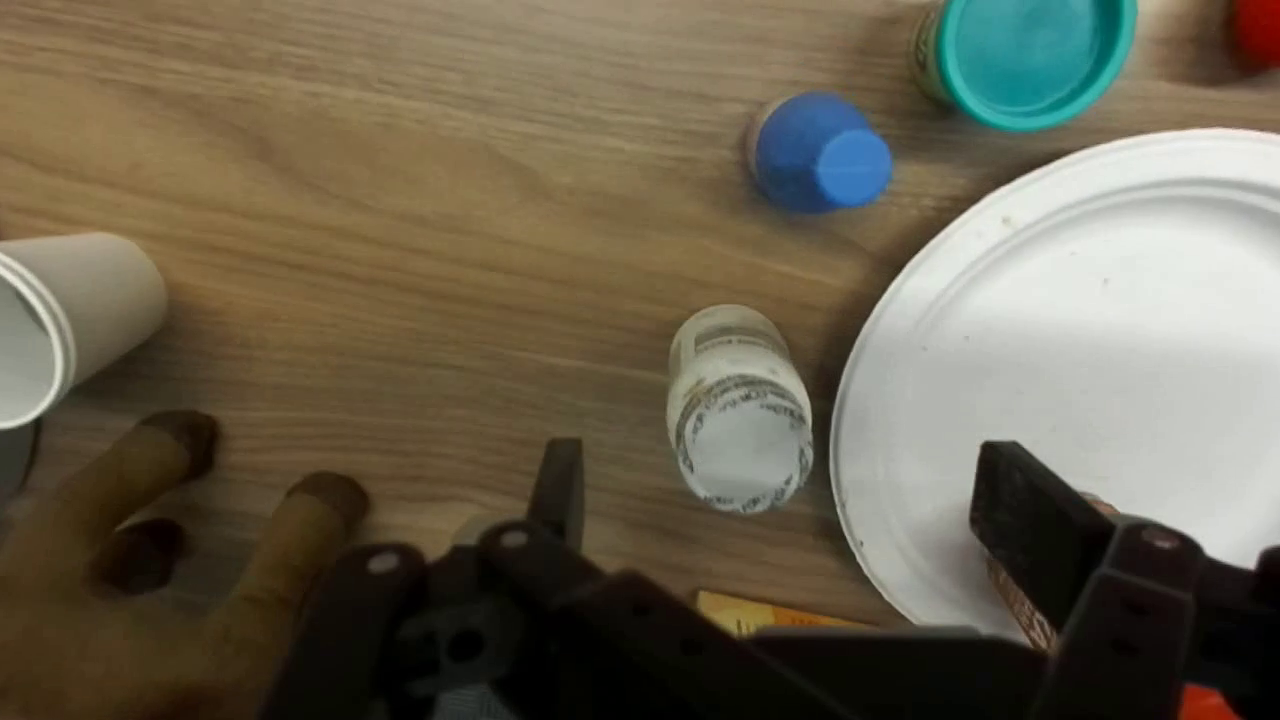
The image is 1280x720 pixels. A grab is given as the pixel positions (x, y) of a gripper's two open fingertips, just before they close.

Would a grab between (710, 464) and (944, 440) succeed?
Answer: No

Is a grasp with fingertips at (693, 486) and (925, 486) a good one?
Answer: No

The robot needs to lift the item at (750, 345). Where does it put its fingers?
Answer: [[640, 422], [840, 391]]

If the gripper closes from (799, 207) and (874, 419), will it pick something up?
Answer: No

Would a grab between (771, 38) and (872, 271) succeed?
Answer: Yes

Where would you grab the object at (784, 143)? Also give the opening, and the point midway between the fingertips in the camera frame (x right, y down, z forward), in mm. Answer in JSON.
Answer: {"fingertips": [[786, 243], [842, 67]], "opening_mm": 45, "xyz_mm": [44, -53, 188]}

